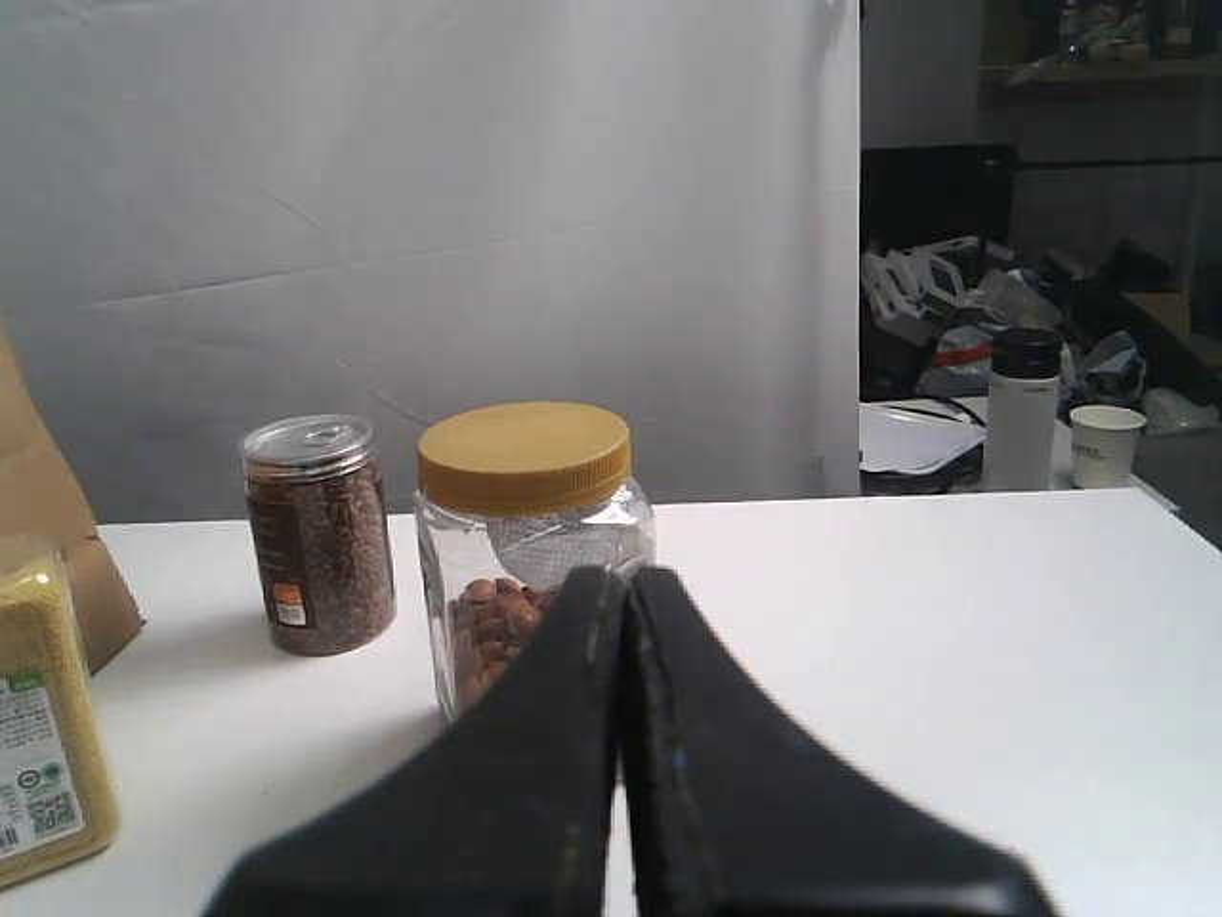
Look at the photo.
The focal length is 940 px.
- the dark can max extent: 138 millimeters
- the dark can depth (from camera): 512 millimeters
